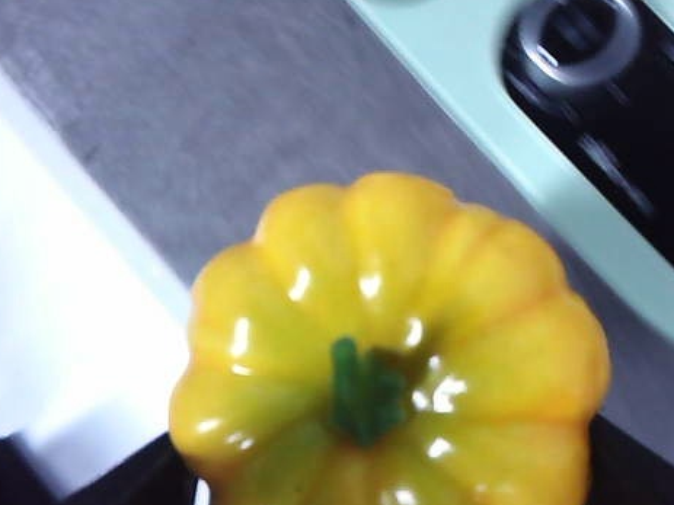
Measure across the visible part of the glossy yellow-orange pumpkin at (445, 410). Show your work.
Actual span ≈ 6.6 cm
Edges: (191, 361), (587, 438)
Span in the image = √((587 - 191)² + (438 - 361)²) = 403 px
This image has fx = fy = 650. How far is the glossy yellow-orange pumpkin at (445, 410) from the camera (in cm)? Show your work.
Depth = focal length · actual span / span in the image = 650 · 6.6 / 403 = 10.6 cm
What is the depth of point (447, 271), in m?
0.106
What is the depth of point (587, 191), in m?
0.225
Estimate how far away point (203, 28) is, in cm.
31.2
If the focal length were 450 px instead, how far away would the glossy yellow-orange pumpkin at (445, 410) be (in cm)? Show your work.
Depth = focal length · actual span / span in the image = 450 · 6.6 / 403 = 7.4 cm
